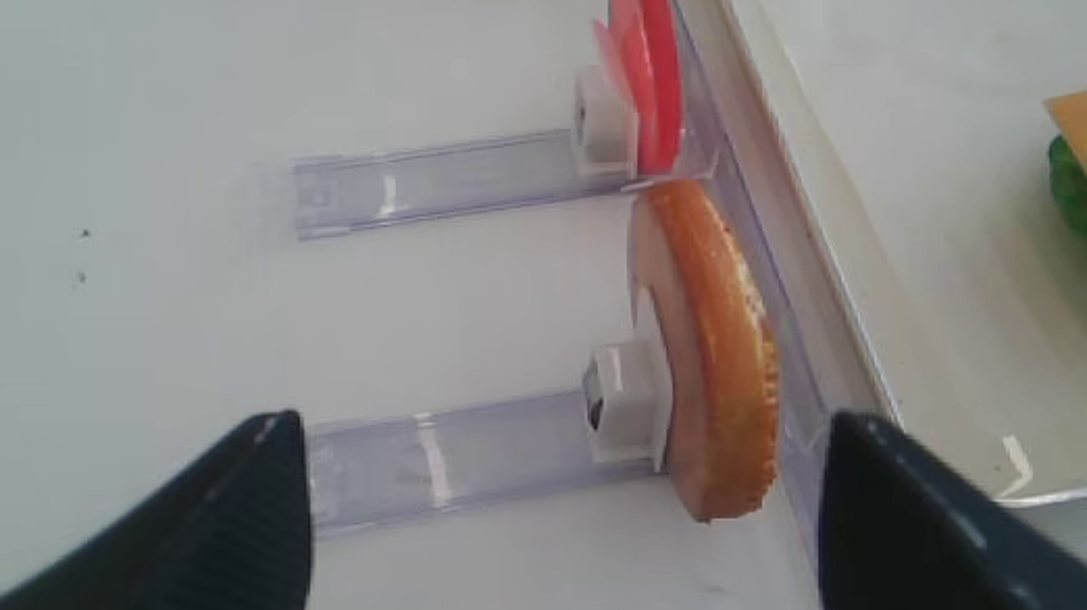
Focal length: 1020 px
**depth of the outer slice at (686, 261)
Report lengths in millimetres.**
262 millimetres.

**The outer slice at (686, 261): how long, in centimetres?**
8.9 centimetres.

